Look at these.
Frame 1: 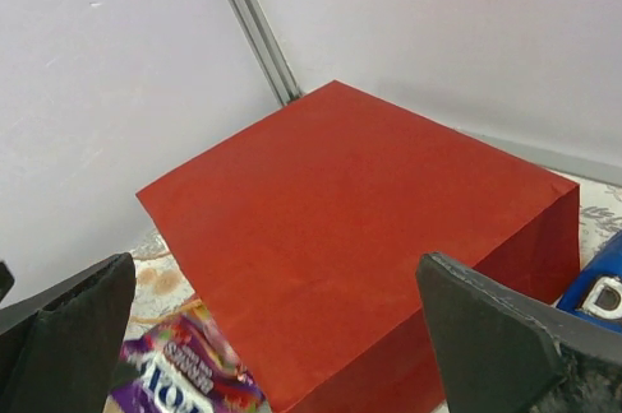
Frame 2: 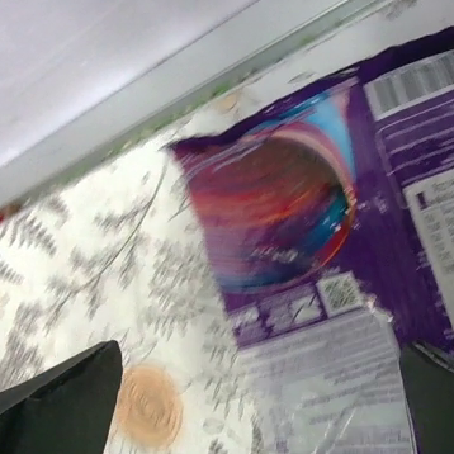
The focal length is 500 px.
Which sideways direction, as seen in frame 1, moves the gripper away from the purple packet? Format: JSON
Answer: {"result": "right"}
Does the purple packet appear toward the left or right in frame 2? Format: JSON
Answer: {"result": "right"}
